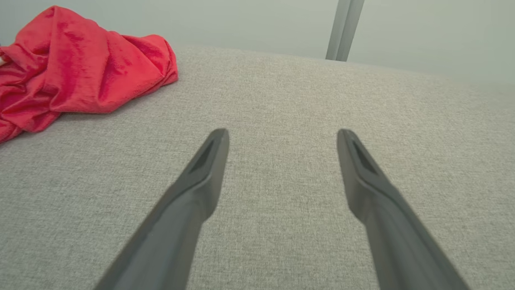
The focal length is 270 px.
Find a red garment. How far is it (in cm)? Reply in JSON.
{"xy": [82, 68], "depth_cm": 24.2}
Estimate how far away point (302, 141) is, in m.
0.26
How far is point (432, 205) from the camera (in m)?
0.21
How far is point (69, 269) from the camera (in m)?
0.15
